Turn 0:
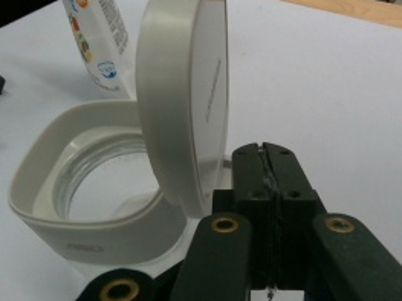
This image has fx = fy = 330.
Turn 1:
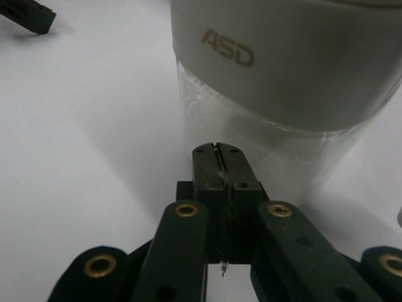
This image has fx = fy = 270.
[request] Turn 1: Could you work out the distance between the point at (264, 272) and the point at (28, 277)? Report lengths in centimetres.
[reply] 11.1 centimeters.
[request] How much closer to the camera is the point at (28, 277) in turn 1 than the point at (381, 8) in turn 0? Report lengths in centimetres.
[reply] 31.5 centimeters.
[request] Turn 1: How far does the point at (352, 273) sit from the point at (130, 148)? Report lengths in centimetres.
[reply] 13.0 centimeters.
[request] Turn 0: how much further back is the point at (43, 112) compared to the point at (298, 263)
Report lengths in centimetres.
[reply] 28.1 centimeters.
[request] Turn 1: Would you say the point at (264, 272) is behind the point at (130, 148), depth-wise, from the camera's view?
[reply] No.
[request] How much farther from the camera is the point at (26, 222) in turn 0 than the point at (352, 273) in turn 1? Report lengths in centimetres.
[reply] 9.3 centimeters.
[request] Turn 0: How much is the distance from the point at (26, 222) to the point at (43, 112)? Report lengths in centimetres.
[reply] 24.2 centimeters.
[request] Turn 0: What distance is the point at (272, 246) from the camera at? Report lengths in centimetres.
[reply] 8.0 centimeters.
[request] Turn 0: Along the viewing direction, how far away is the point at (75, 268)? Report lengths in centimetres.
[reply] 23.6 centimeters.
